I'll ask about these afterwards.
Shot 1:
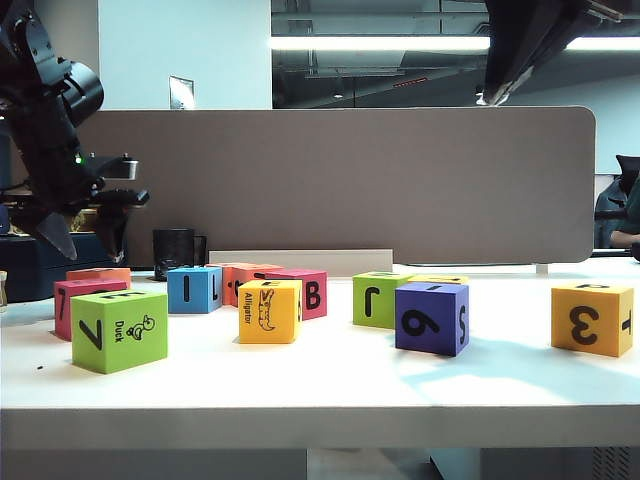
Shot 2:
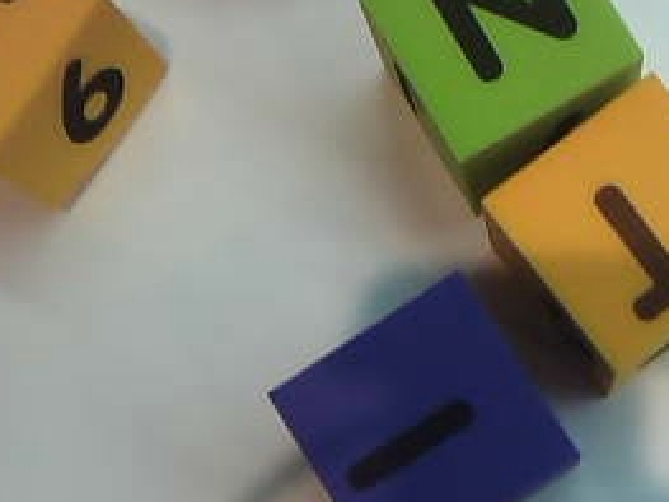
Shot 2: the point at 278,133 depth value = 32.7cm
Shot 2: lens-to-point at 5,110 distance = 28.6cm
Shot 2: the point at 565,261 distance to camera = 25.4cm
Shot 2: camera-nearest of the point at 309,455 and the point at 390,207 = the point at 309,455
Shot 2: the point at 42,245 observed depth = 33.1cm
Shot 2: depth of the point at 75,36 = 28.8cm
